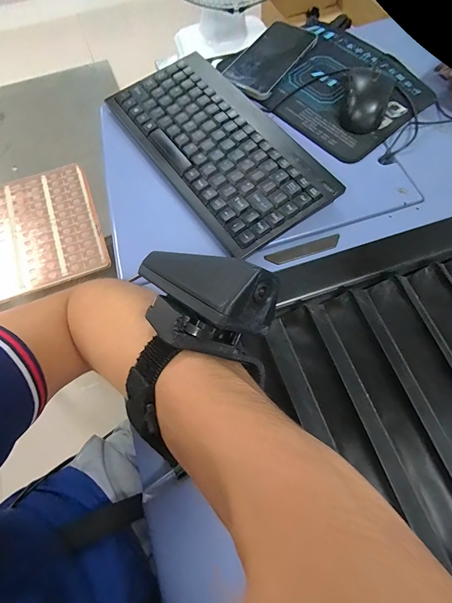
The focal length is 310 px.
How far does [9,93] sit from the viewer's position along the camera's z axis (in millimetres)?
820

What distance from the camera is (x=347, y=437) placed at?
0.904ft

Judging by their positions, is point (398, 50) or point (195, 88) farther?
point (398, 50)

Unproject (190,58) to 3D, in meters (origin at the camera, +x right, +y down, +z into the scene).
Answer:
(-0.048, -0.326, 0.416)

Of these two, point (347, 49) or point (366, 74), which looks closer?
point (366, 74)

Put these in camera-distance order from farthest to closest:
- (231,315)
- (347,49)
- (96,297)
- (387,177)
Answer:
(347,49), (387,177), (96,297), (231,315)

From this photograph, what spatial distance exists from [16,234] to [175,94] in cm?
49.1

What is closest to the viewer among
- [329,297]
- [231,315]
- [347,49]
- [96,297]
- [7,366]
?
[231,315]

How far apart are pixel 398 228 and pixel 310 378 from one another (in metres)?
0.196

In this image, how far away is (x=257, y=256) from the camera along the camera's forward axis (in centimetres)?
33.1

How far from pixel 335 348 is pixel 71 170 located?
729mm

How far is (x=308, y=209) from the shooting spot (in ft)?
1.087

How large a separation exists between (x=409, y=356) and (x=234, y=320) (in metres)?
0.263

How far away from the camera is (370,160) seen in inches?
15.10

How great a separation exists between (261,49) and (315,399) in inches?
19.06

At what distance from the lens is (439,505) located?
0.836 ft

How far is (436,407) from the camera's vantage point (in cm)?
28.9

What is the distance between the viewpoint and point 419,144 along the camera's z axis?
0.388 metres

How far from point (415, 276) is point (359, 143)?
0.612ft

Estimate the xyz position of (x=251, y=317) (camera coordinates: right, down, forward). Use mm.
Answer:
(10, 6, 125)

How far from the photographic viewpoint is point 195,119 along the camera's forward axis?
379mm

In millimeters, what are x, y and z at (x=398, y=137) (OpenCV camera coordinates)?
(218, -208, 392)
